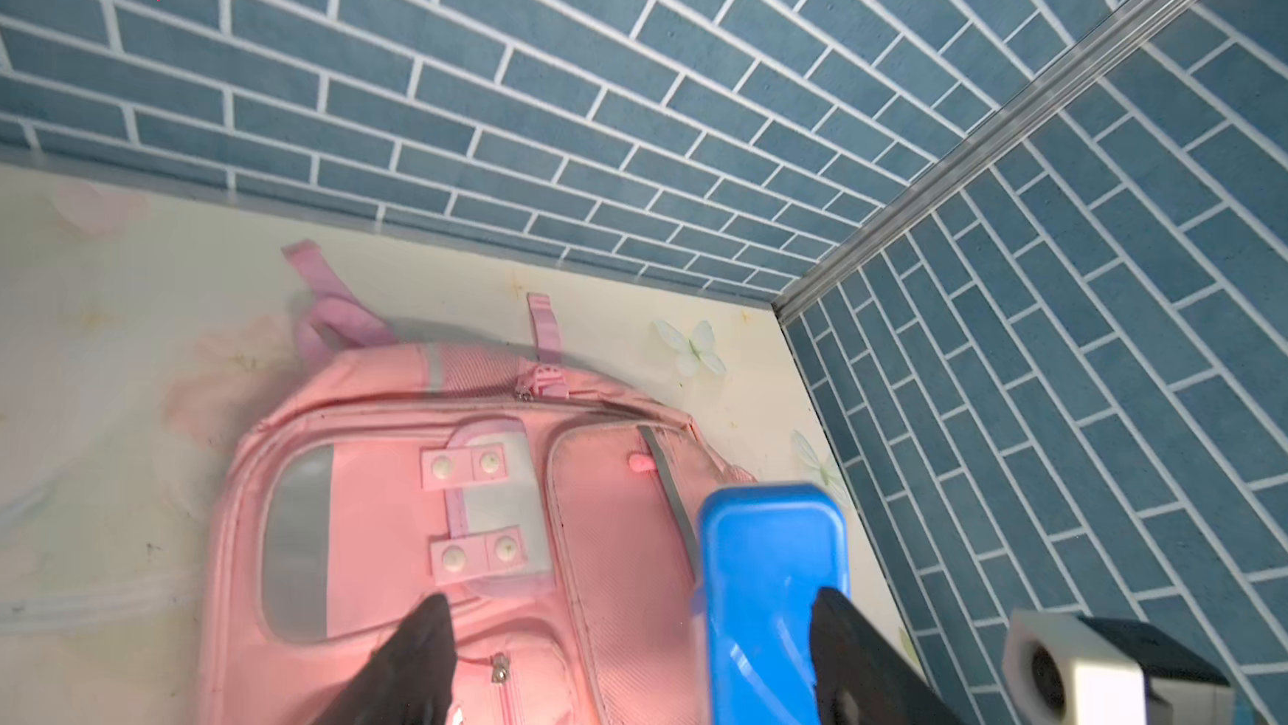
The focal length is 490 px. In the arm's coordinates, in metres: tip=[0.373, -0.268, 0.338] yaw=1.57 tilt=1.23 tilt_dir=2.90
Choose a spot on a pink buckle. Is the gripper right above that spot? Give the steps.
Pink buckle: pixel (487, 554)
Going straight down, the gripper lands at: (339, 703)
Error right in the image ≈ 0.052 m
Error up in the image ≈ 0.072 m
Image right, in the arm's axes = (cos(yaw), sin(yaw)) = (cos(1.57), sin(1.57)) = (0.001, 1.000)
Image up, in the arm's axes = (-sin(yaw), cos(yaw)) = (-1.000, 0.001)
Move = error right · image right + error up · image up = 0.052 · (0.001, 1.000) + 0.072 · (-1.000, 0.001) = (-0.072, 0.052) m
Goal = tip + move = (0.373, -0.268) + (-0.072, 0.052) = (0.301, -0.216) m
Length of the move = √((-0.072)² + 0.052²) = 0.089 m
Lined up (within 0.02 m)? 0.089 ≥ 0.02, so no
